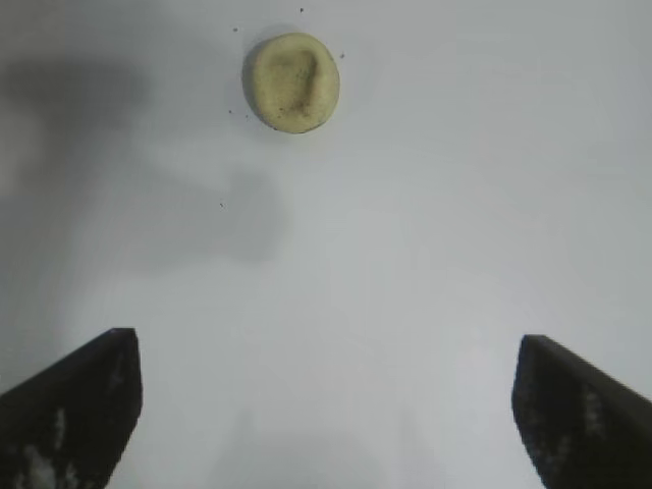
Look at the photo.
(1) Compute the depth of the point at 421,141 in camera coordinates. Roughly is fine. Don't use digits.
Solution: thirty-five centimetres
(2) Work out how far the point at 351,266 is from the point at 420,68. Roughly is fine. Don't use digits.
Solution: fourteen centimetres
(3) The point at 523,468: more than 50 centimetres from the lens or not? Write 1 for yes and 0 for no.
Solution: 0
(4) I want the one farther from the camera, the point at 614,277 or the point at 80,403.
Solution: the point at 614,277
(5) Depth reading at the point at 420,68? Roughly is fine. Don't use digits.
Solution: thirty-six centimetres
